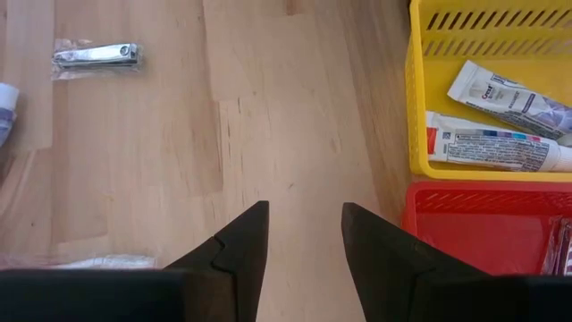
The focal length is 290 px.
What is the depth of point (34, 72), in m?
0.248
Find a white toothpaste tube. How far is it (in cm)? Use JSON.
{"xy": [481, 88], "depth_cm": 20.6}
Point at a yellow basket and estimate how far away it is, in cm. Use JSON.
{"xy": [509, 34], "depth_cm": 19.5}
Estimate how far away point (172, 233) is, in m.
0.211
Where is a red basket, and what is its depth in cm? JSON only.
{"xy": [483, 220], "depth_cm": 19.5}
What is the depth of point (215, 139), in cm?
22.3
